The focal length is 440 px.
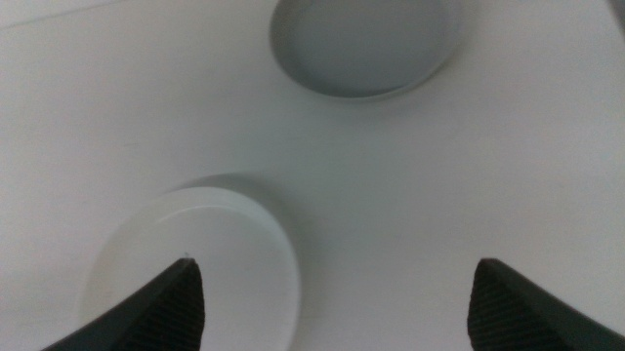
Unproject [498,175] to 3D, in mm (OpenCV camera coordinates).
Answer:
(151, -2, 348)

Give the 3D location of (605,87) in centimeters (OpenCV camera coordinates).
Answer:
(24.4, -7.4, 35.9)

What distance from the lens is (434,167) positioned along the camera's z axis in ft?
1.190

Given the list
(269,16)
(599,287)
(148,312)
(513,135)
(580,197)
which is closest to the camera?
(148,312)

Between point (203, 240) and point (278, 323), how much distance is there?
0.096 m

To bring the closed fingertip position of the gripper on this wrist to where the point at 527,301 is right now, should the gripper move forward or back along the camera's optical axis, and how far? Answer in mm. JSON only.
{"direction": "back", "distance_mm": 27}

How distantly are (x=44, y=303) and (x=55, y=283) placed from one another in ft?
0.060

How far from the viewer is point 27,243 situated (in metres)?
0.413

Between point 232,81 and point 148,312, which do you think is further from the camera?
point 232,81

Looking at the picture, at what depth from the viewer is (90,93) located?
1.613 feet

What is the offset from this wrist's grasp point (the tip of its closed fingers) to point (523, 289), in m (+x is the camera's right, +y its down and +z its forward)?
(0.040, -0.008, -0.022)

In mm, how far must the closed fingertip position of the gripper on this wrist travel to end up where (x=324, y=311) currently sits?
225

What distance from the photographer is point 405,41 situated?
42.1 centimetres

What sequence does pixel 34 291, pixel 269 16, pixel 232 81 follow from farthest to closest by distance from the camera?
pixel 269 16 → pixel 232 81 → pixel 34 291

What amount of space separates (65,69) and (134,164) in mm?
186

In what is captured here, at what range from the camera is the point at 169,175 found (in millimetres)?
414

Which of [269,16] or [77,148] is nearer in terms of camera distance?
[77,148]

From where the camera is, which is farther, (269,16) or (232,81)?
(269,16)

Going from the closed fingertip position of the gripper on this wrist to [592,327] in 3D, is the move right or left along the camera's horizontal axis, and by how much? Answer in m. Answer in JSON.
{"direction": "right", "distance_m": 0.046}

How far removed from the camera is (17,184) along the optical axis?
1.475 feet

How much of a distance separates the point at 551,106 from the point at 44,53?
56.0cm

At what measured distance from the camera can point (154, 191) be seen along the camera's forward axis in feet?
1.335

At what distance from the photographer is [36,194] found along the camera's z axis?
438 millimetres

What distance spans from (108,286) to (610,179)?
404mm

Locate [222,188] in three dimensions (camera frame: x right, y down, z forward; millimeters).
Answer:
(-73, 9, 383)

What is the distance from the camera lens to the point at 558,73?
374 mm

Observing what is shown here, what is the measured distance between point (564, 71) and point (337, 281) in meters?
0.260
